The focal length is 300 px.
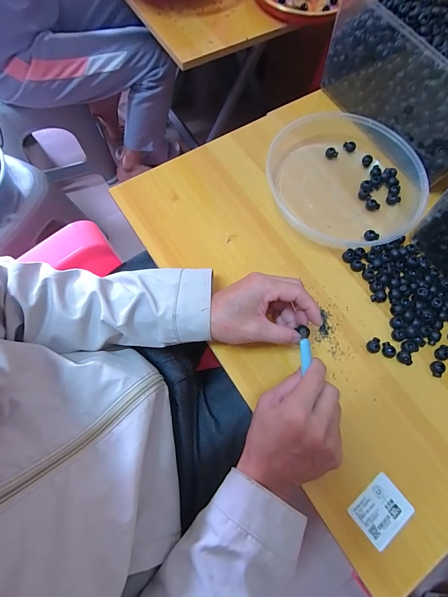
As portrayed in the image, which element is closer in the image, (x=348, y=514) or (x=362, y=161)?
(x=348, y=514)

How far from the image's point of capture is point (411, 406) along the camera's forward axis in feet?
1.183

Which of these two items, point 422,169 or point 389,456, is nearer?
point 389,456

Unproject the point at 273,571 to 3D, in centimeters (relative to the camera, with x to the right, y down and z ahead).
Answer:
(4.3, 24.1, 26.4)

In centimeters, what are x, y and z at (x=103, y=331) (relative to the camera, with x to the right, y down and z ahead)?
(-13.3, 3.7, 33.1)

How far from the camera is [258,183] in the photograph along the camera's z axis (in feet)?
1.467

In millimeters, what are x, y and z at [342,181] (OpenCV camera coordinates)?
(188, -184, 471)

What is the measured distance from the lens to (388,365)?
14.91 inches

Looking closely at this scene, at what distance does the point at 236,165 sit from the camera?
0.460 m

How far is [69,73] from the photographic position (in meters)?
0.683

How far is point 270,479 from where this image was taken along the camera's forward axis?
289 millimetres

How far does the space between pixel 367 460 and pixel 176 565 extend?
0.225m

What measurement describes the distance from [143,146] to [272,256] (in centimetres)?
74.9

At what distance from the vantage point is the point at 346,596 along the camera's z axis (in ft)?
2.205

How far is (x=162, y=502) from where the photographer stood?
1.012 feet

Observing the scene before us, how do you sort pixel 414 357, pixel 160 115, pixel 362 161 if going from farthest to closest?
1. pixel 160 115
2. pixel 362 161
3. pixel 414 357

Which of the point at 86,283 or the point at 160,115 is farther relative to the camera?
the point at 160,115

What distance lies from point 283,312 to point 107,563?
277mm

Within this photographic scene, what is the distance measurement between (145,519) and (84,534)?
0.233 feet

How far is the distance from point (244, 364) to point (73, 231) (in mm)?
297

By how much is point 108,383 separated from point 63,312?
0.089m

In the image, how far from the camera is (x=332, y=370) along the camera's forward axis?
1.218 feet

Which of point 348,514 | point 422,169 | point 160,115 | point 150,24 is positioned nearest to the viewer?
point 348,514
